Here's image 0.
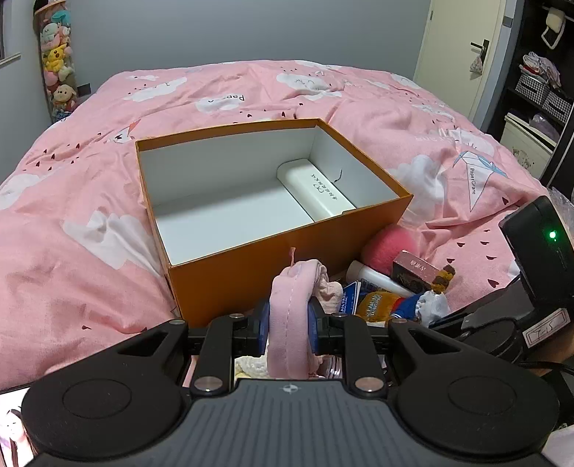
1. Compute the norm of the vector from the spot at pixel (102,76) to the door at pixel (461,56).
about 294.9 cm
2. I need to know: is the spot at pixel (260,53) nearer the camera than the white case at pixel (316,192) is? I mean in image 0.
no
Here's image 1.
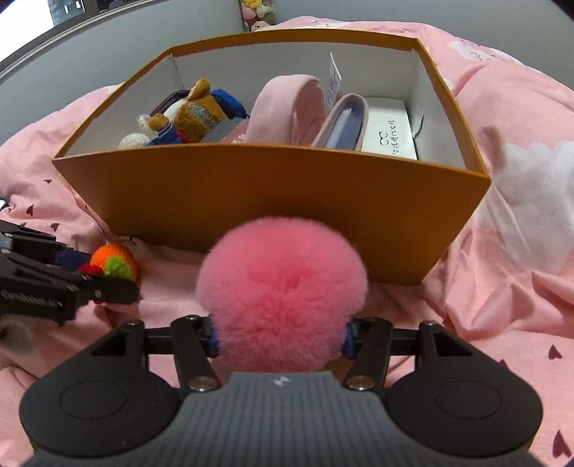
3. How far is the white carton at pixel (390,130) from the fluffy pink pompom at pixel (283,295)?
about 21.9 cm
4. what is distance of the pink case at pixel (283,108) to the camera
about 12.8 cm
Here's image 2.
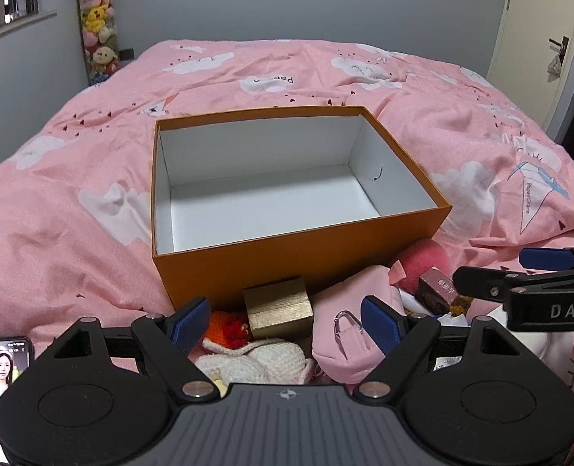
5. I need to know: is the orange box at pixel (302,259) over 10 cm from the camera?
yes
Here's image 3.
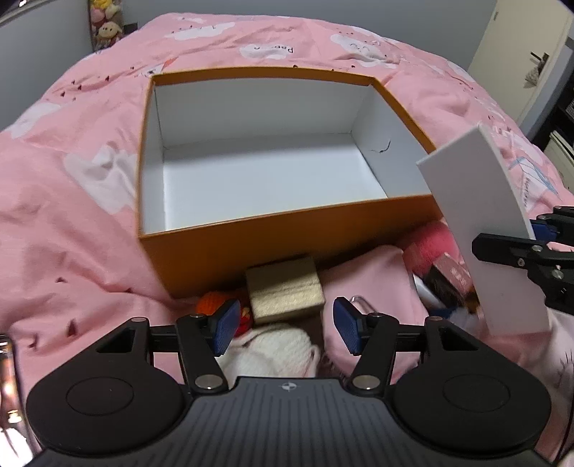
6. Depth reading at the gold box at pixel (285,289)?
about 21.2 cm
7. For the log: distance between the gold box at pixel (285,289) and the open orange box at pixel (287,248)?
about 3.4 cm
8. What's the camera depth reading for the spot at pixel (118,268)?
about 20.3 cm
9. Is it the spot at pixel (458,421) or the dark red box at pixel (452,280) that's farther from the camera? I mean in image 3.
the dark red box at pixel (452,280)
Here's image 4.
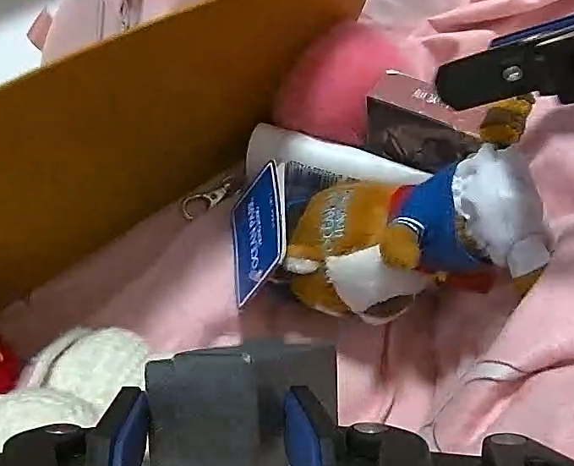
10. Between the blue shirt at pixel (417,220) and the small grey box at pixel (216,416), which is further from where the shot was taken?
the blue shirt
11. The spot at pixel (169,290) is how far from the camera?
about 27.2 cm
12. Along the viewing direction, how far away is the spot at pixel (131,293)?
about 26.8 cm
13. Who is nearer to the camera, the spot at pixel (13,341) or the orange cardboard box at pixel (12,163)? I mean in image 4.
the orange cardboard box at pixel (12,163)
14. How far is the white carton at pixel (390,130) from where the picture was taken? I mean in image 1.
about 23.9 cm
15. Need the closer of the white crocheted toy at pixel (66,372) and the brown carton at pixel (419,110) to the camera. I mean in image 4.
the white crocheted toy
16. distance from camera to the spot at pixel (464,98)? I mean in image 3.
about 42.0 cm
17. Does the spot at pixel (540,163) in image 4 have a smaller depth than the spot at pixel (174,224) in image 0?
yes
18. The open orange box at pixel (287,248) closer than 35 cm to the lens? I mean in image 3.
yes
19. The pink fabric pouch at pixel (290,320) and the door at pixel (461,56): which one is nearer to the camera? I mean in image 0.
the pink fabric pouch
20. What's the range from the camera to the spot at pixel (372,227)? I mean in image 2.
about 26.8 cm
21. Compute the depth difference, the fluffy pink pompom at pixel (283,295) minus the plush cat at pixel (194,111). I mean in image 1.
about -8.9 cm
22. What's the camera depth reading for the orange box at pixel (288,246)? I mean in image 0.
about 24.8 cm
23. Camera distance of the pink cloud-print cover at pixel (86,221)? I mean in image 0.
about 30.2 cm
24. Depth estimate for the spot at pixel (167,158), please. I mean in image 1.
about 13.2 cm
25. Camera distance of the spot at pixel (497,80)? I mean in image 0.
about 139.0 cm
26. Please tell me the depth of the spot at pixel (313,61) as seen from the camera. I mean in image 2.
about 82.2 cm
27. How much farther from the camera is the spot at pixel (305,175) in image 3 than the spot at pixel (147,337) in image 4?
9.1 cm
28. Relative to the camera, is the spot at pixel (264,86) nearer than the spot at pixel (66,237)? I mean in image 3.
no
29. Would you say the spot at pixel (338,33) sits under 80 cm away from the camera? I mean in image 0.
no
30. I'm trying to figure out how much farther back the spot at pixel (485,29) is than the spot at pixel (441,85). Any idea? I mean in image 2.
about 70.8 cm
